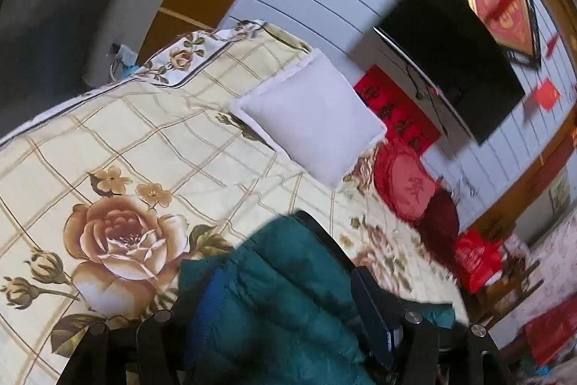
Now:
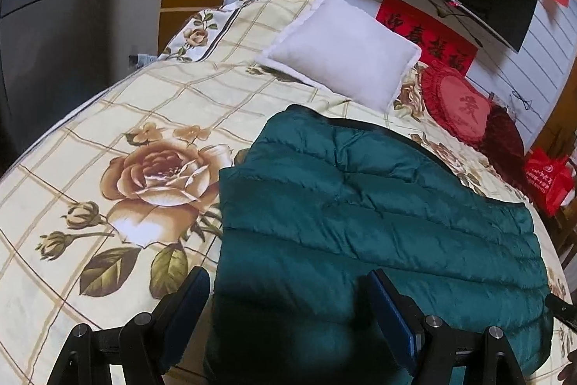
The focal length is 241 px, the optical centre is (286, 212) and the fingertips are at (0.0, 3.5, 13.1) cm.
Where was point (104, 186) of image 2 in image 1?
[67, 238]
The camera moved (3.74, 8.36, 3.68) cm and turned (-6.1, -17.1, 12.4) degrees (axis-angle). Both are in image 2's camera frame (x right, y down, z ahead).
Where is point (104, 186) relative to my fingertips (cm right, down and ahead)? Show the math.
Same point in image 1: (67, 238)
Lens distortion: too large to triangulate
Depth ≈ 22.3 cm
Right of the camera ≈ -21.5 cm
Down from the camera ≈ -3.1 cm
From the fingertips = (right, down, depth) - fingertips = (-21.5, -3.1, 22.3) - (0.0, 3.5, 13.1) = (-21.5, -6.6, 9.2) cm
Between the fingers? no
